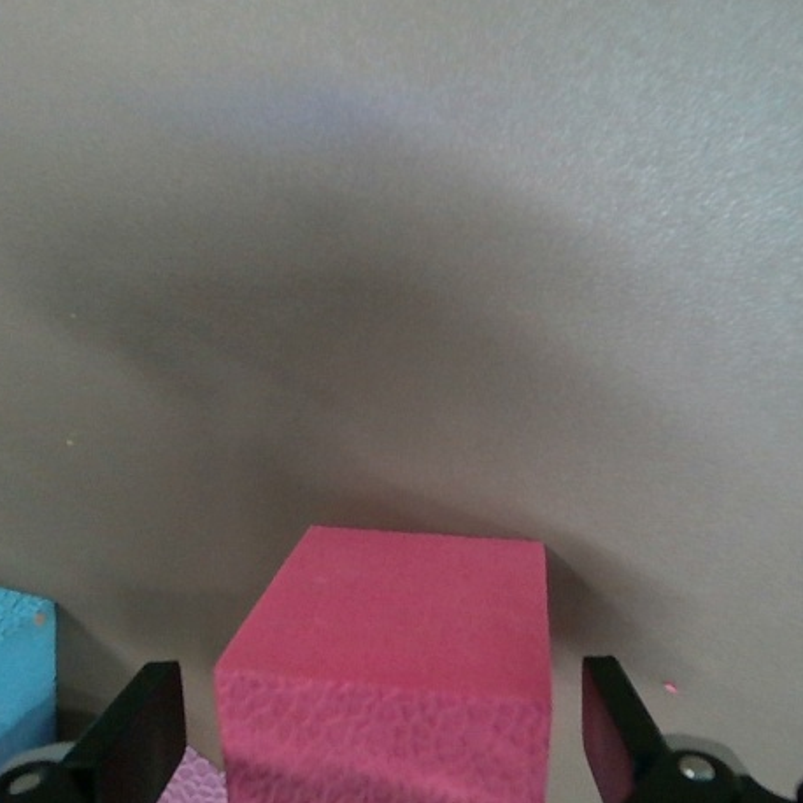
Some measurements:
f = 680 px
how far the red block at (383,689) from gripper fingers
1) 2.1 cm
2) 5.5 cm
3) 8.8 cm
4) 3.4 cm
2) 5.5 cm
